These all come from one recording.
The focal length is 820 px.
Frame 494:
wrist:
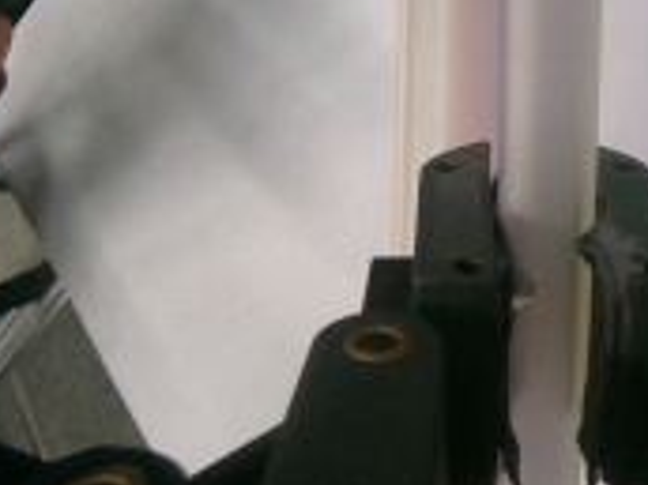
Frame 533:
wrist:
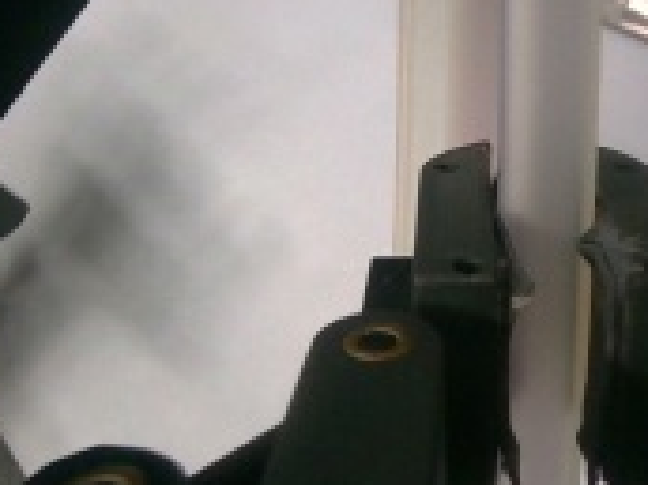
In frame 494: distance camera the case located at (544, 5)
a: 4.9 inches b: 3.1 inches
b
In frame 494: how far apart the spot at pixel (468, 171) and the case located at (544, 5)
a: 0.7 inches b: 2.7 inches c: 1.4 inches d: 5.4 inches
c
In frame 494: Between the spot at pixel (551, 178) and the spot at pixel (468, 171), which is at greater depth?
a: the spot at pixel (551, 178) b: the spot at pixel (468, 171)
b
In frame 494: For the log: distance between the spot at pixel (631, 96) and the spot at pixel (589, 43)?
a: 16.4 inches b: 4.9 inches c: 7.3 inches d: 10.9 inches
c
